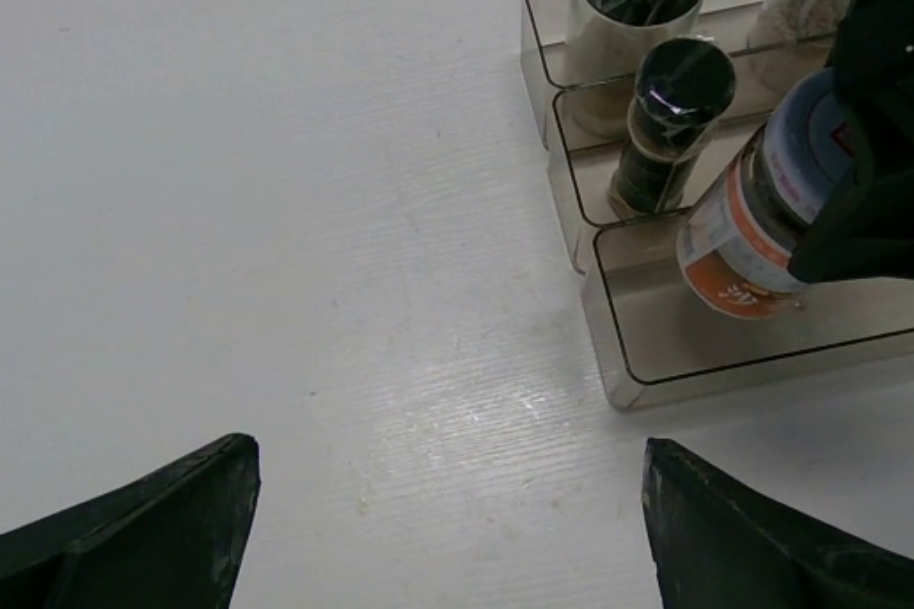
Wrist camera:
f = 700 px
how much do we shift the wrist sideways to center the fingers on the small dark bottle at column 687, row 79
Looks like 9.5 cm right.
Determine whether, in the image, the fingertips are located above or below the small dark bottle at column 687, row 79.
The fingertips appear below the small dark bottle at column 687, row 79 in the image.
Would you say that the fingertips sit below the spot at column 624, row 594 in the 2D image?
No.
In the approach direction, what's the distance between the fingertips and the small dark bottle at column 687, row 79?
The small dark bottle at column 687, row 79 is 20.0 cm ahead.
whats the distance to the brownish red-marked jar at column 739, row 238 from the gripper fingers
Around 16.7 cm to the brownish red-marked jar at column 739, row 238.
